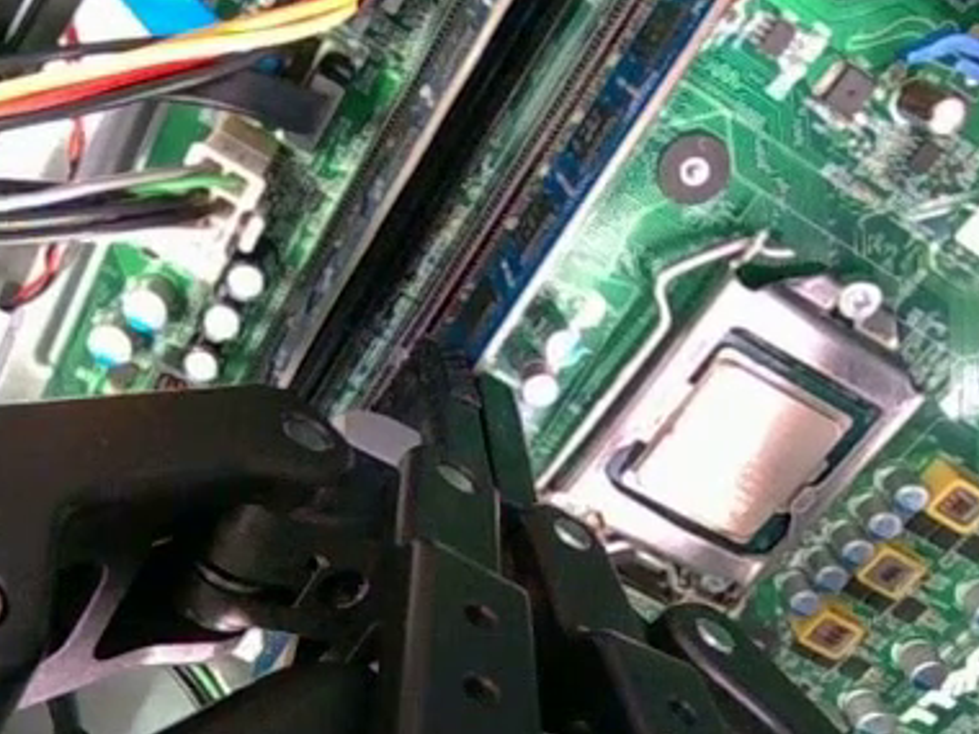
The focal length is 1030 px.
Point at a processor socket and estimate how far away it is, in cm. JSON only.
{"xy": [725, 441], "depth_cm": 18.9}
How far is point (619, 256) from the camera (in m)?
0.177
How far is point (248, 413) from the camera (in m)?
0.118
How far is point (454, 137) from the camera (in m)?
0.164
